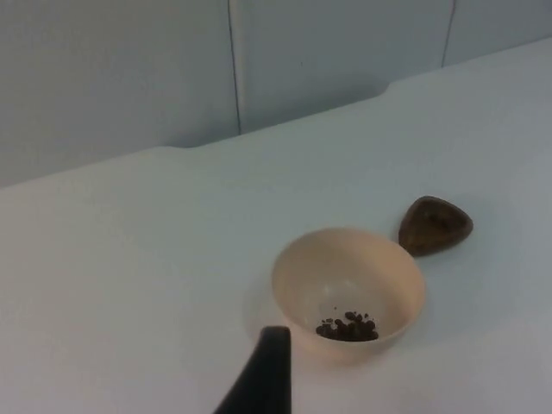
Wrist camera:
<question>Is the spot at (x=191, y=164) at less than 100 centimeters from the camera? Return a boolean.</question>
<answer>True</answer>
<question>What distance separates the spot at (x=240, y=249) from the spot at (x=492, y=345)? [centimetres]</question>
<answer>Around 29.1 centimeters.</answer>
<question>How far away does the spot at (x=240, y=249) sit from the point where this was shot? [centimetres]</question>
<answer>Around 63.2 centimeters.</answer>
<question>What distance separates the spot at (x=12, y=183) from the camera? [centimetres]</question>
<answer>Around 72.5 centimeters.</answer>
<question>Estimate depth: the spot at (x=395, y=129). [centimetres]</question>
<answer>Around 82.5 centimeters.</answer>
